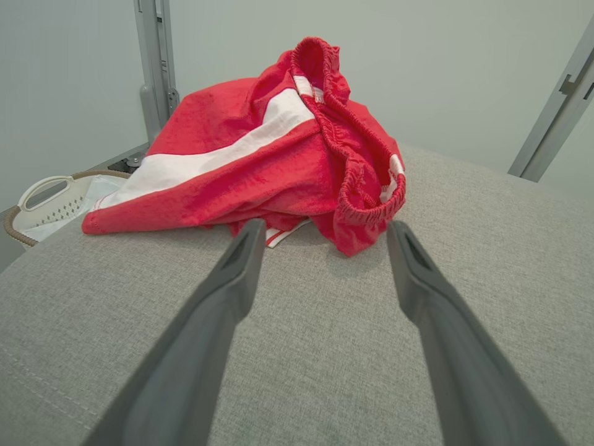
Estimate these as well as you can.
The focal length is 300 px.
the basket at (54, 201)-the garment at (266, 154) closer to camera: The garment.
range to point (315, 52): 26 cm.
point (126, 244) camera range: 25 cm.
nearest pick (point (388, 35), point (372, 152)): Point (372, 152).
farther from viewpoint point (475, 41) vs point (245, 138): Point (475, 41).
